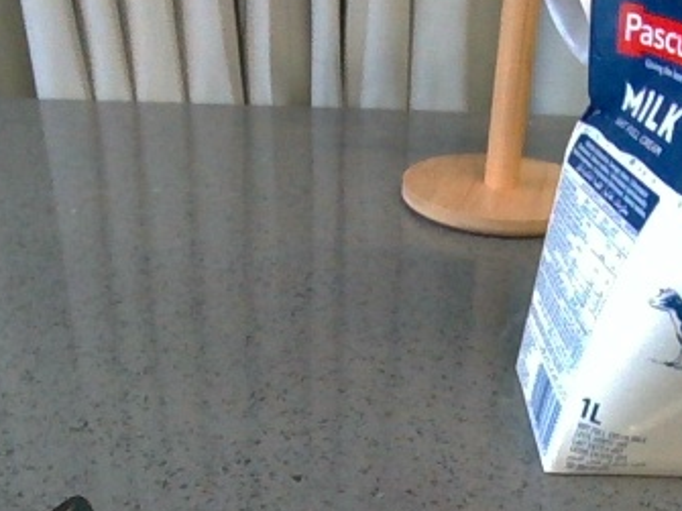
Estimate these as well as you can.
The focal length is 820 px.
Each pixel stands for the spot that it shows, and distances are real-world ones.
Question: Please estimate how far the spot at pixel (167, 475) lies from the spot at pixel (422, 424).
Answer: About 98 millimeters.

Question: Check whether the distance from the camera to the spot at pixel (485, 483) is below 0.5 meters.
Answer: yes

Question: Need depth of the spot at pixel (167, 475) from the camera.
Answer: Roughly 277 millimeters.

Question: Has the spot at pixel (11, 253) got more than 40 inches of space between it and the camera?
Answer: no

